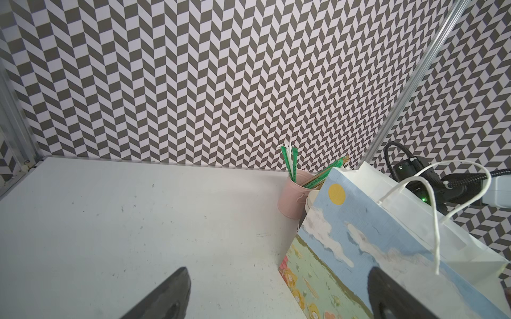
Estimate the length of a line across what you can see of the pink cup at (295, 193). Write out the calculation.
True size ≈ 15.3 cm
Endpoints: (287, 216), (305, 171)
Size in the image = sqrt((305 - 287)^2 + (216 - 171)^2) = 48 px
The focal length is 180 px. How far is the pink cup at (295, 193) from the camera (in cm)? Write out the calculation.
Depth = focal length * true size / size in the image = 180 * 15.3 / 48 = 57.4 cm
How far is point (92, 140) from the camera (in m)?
0.502
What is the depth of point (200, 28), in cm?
45.3
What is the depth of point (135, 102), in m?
0.489
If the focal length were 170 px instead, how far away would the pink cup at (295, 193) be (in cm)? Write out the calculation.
Depth = focal length * true size / size in the image = 170 * 15.3 / 48 = 54.2 cm
